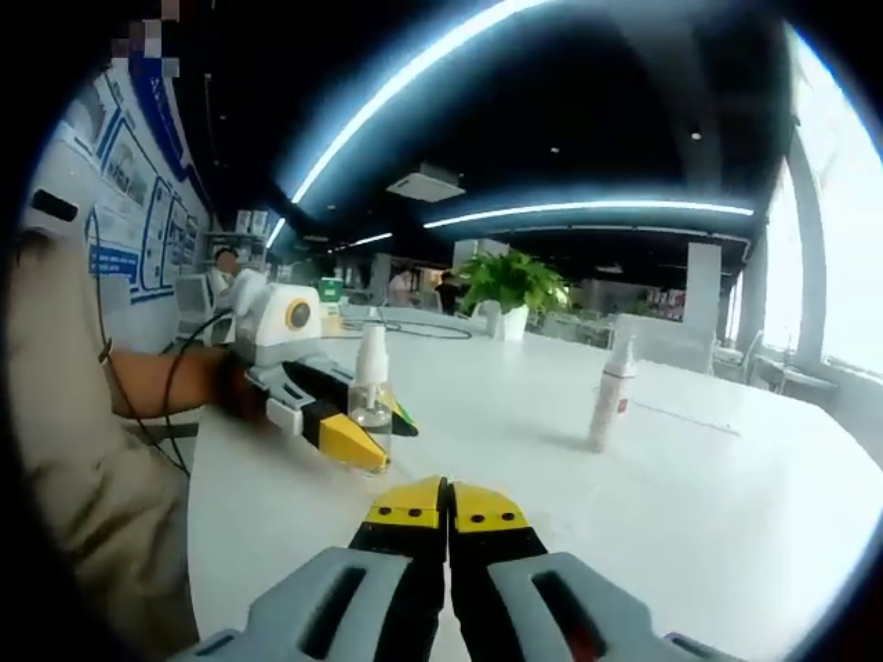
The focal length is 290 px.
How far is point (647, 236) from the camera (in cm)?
389.3
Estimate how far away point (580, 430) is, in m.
0.310
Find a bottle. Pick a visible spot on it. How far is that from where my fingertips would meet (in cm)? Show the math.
Where the fingertips would meet: pixel (478, 459), depth ≈ 12.8 cm
Bottle: pixel (369, 403), depth ≈ 18.8 cm
Forward = object depth - fingertip depth = 18.8 - 12.8 = 6.0 cm
Right of the fingertips ≈ -6.9 cm
Down from the fingertips ≈ -1.3 cm
Straight-line distance = √(forward² + right² + down²) = √(6.0² + (-6.9)² + (-1.3)²) = 9.2 cm
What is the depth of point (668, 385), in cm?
55.9
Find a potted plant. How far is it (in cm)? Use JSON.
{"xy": [519, 286], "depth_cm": 89.8}
